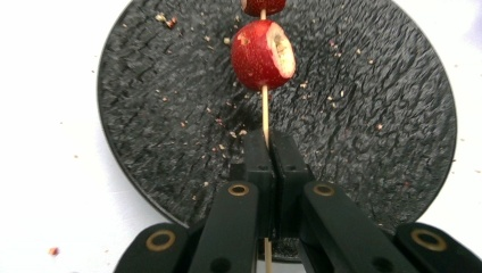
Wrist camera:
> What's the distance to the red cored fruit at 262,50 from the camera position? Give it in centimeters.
~9.5 cm.
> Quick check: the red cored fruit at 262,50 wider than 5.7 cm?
No.
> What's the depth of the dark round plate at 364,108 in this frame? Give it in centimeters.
~15.3 cm.
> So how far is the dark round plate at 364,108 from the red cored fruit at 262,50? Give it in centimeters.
~9.2 cm.
